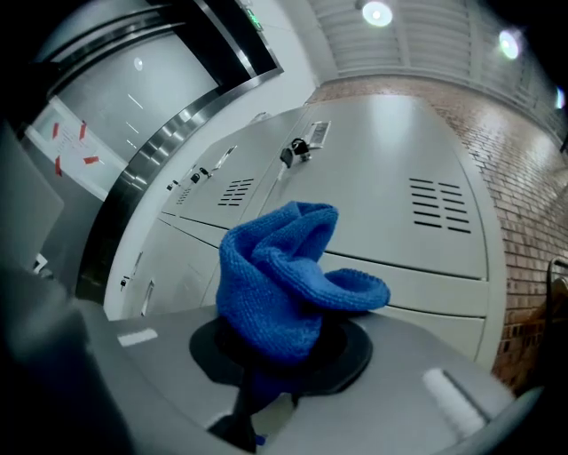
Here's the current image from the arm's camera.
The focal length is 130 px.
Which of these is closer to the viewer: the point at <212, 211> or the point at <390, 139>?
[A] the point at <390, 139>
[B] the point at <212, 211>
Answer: A
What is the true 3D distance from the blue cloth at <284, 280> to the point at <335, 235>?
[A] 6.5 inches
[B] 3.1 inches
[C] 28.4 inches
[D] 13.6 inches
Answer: B
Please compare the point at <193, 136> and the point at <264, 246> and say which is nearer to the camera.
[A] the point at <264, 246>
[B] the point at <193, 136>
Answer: A
